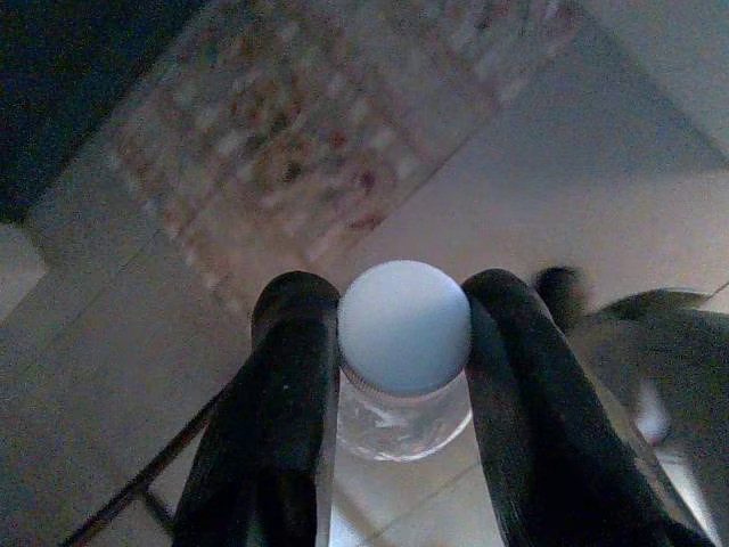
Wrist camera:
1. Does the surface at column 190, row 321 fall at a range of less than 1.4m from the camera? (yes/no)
Yes
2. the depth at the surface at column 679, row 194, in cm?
59.3cm
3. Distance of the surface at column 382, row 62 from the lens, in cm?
65.8cm
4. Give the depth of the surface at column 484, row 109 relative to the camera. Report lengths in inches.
25.1in
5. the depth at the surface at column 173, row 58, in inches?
28.2in
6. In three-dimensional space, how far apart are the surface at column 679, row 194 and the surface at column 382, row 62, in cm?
43.8cm
